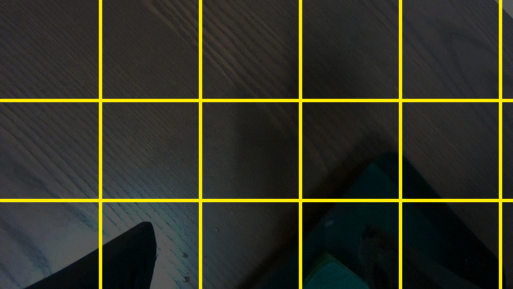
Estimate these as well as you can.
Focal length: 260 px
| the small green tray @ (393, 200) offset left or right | Right by 15.0 cm. |
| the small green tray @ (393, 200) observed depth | 28.6 cm. |
